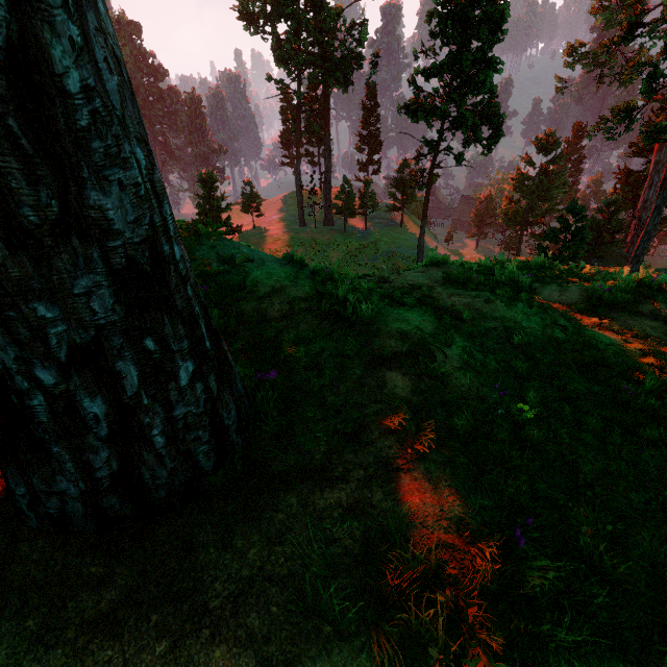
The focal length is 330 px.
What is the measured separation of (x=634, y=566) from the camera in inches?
84.1

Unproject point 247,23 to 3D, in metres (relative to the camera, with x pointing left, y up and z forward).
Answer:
(8.40, 30.30, 32.59)

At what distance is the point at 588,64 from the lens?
35750 millimetres

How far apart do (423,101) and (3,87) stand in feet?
112

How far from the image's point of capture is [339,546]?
2.02 meters

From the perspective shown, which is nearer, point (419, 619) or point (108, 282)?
point (108, 282)

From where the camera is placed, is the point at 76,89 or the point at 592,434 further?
the point at 592,434

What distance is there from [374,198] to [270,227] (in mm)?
14150

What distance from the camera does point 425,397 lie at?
2973mm

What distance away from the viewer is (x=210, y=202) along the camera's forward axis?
3262 centimetres

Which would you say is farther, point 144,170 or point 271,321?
point 271,321

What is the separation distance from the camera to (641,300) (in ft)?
18.8

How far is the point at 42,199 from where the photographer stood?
1281mm

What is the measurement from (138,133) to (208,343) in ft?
3.81

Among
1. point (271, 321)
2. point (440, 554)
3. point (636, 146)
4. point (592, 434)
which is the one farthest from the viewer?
point (636, 146)

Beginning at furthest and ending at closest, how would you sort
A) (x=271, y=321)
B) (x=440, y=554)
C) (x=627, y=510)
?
(x=271, y=321)
(x=627, y=510)
(x=440, y=554)

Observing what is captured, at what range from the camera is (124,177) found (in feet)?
4.91

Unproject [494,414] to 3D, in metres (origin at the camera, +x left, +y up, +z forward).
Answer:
(-1.33, -0.67, 2.75)

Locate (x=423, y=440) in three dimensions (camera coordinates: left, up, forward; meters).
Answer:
(-0.69, -0.82, 2.54)

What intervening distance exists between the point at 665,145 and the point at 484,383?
4717 cm

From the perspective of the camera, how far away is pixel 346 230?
4138cm

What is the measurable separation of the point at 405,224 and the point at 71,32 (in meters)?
52.3

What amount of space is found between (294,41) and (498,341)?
41638mm
